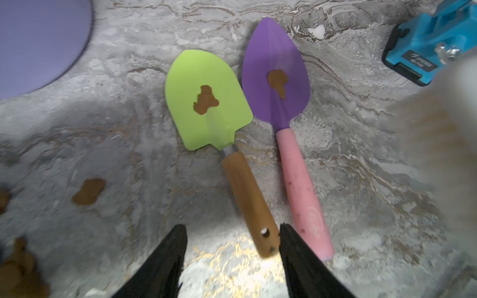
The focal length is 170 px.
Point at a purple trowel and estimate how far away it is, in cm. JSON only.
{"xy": [275, 83], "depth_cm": 18.2}
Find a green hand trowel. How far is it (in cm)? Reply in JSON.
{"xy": [209, 109], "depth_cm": 17.1}
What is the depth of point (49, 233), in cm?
14.4
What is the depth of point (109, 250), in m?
0.145
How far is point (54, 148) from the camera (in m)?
0.156
